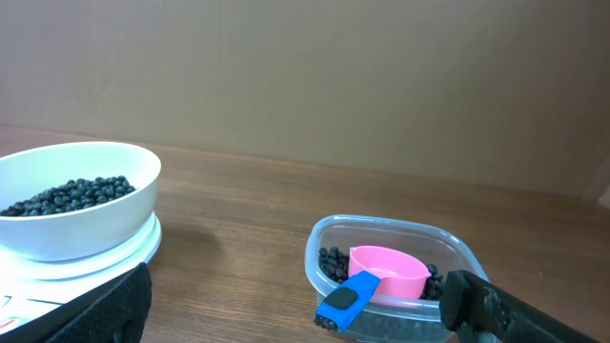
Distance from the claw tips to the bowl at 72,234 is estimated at 25.6 centimetres.
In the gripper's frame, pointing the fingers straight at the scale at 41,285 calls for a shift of 23.6 centimetres left and 13.8 centimetres down.
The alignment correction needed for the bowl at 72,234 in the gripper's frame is 19.6 centimetres left and 8.6 centimetres down.
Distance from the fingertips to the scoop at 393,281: 19.2 centimetres.
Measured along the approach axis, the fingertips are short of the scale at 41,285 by 13.5 centimetres.
